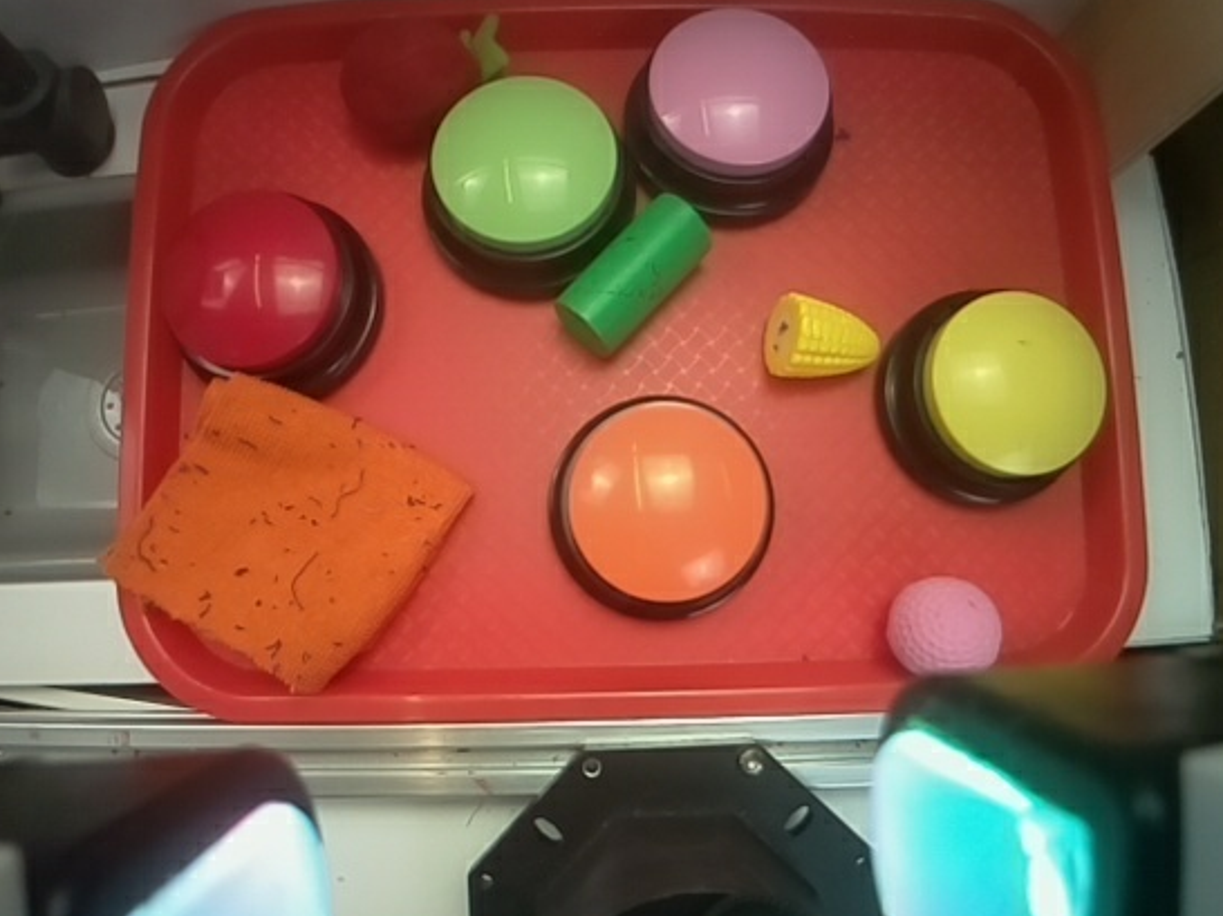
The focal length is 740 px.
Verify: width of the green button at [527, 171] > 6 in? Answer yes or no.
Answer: no
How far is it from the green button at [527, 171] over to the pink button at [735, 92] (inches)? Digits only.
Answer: 3.4
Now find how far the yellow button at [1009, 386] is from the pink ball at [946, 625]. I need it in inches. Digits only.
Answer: 3.6
